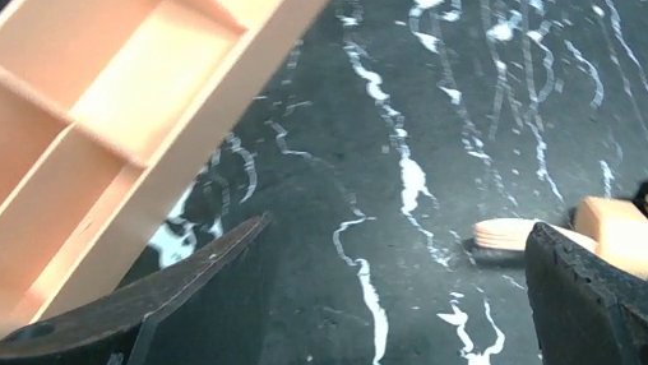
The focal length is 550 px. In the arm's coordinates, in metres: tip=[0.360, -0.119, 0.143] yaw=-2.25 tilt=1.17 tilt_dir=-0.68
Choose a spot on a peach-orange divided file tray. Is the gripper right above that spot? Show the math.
Peach-orange divided file tray: at (38, 165)
Spot straight below the gripper: (399, 278)
Gap right in the image ≈ -0.145 m
Gap up in the image ≈ 0.038 m
Image right, in the arm's axes = (cos(yaw), sin(yaw)) = (cos(-2.25), sin(-2.25)) = (-0.628, -0.778)
Image up, in the arm's axes = (-sin(yaw), cos(yaw)) = (0.778, -0.628)
Move = gap right × image right + gap up × image up = -0.145 × (-0.628, -0.778) + 0.038 × (0.778, -0.628) = (0.121, 0.089) m
Goal = tip + move = (0.360, -0.119) + (0.121, 0.089) = (0.481, -0.030) m
Length of the move = √(0.121² + 0.089²) = 0.150 m
Lined up (within 0.02 m)? 0.150 ≥ 0.02, so no
